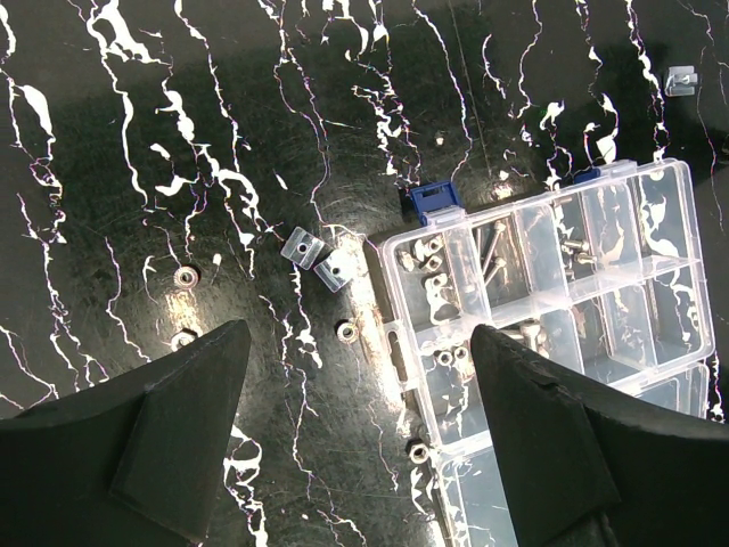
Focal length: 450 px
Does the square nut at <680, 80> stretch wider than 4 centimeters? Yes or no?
No

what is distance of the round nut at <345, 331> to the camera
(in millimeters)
280 millimeters

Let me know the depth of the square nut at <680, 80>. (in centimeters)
30.3 centimeters

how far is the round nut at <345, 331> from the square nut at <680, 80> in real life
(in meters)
0.286 meters

